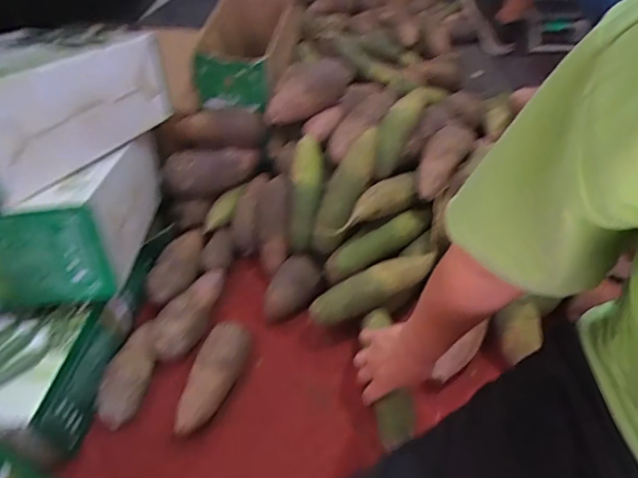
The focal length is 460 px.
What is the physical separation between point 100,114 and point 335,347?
492mm

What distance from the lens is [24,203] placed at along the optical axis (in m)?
0.57

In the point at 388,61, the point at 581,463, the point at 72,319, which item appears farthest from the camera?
the point at 388,61

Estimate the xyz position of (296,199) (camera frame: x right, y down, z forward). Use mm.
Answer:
(-37, -66, 777)

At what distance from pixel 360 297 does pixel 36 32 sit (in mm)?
701

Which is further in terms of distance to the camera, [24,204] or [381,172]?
[381,172]

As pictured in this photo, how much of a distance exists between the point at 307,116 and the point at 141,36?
299 mm

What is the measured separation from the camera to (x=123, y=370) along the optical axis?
2.234ft

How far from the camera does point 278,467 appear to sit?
0.61 metres

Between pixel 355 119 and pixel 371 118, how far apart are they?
0.111ft

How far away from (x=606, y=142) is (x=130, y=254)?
617 mm

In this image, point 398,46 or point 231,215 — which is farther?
point 398,46

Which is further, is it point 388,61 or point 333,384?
point 388,61

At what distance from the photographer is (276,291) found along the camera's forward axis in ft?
2.46

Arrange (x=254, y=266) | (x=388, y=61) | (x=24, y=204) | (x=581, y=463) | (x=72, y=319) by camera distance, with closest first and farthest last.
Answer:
(x=581, y=463), (x=24, y=204), (x=72, y=319), (x=254, y=266), (x=388, y=61)

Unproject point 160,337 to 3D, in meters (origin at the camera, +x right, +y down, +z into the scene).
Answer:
(-0.236, 0.147, 0.698)

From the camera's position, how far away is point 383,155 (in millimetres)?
760

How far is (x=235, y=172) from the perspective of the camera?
895 mm

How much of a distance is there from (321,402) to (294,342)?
0.11 meters

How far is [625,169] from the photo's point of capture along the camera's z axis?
0.19 metres

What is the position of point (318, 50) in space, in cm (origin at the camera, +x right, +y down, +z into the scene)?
(-0.2, -50.0, 122.7)

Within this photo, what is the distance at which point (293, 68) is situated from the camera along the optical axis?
89.5cm

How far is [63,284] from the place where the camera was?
59.3cm
